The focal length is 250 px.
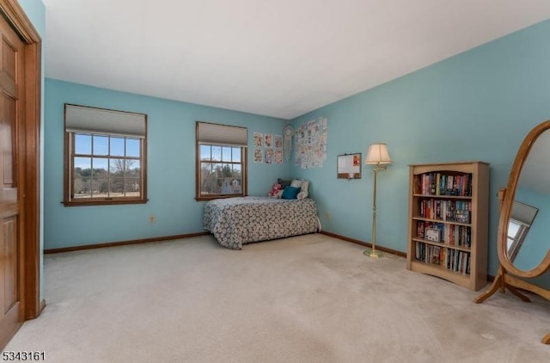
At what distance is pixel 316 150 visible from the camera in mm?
4844

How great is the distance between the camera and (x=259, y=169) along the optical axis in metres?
5.23

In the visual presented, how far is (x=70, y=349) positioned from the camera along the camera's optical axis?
4.88 feet

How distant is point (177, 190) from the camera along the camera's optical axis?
4375mm

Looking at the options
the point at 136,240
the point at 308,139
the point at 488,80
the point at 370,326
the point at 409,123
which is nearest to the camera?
the point at 370,326

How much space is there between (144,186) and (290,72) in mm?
2940

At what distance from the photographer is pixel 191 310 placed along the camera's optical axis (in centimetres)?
194

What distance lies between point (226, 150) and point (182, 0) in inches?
123

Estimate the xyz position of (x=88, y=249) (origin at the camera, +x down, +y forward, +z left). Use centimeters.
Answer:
(101, 362, 276)

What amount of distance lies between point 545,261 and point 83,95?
5.48 metres

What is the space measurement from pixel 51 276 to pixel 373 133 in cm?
441

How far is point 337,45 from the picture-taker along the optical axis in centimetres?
255

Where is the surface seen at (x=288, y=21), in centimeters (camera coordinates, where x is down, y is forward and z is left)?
(-142, 217, -12)

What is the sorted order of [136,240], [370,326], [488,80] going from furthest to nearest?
[136,240]
[488,80]
[370,326]

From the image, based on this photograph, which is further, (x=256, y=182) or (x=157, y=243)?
(x=256, y=182)

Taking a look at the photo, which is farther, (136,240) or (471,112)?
(136,240)

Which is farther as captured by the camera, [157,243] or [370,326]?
[157,243]

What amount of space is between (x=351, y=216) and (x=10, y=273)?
390 cm

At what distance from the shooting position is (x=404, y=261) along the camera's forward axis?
3150mm

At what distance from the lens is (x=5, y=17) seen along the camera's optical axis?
1537 millimetres

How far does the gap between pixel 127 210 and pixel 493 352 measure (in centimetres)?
449

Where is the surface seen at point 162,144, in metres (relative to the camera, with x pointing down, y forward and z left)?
(-0.65, 4.24, 1.94)

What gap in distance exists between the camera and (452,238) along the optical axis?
2.58 m
